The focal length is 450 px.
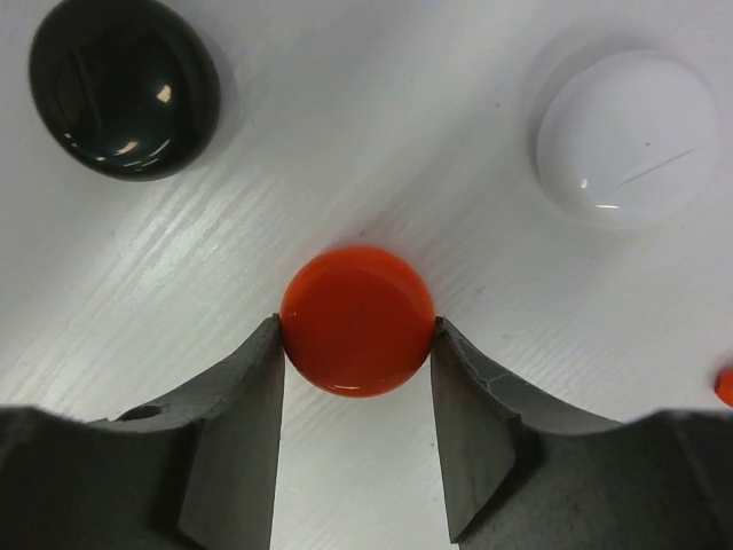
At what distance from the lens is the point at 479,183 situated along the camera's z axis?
141 millimetres

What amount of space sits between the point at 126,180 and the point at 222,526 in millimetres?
97

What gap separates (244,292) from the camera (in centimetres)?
14.9

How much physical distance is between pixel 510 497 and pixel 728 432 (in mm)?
41

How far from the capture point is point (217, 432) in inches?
2.69

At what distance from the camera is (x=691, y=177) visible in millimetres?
123

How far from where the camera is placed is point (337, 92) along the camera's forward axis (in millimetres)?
133

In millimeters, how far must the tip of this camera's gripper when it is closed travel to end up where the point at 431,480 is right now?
70

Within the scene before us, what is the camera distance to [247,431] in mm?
86

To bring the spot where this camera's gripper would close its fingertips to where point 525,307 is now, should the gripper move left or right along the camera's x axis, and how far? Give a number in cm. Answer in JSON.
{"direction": "right", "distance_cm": 5.6}

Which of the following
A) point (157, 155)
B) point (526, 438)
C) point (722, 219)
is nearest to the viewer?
point (526, 438)

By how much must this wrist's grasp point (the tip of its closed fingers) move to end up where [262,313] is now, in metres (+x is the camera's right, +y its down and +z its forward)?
(-0.033, -0.004, 0.002)

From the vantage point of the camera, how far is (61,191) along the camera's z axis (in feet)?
0.458

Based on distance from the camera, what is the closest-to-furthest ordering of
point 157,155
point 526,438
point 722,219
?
point 526,438, point 157,155, point 722,219

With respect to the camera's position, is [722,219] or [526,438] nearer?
[526,438]

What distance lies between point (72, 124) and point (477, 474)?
0.427 ft

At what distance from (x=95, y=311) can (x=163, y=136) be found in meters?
0.069

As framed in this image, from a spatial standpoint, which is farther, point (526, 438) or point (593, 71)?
point (593, 71)

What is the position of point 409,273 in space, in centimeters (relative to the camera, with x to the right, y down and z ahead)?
(1.3, -0.1, 13.4)

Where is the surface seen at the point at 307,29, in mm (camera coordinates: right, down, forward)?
(-17, -72, 128)

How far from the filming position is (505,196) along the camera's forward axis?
142 millimetres

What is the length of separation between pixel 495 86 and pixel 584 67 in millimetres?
27

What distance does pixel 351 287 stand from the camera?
0.424 feet

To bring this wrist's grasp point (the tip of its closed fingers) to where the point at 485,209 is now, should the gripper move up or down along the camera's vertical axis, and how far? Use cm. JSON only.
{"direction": "up", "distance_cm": 3.8}

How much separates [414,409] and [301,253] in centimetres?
6.9

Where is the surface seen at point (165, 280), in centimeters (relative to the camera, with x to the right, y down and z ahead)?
(-6.7, 0.1, 14.8)

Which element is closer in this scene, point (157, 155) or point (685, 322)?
point (157, 155)
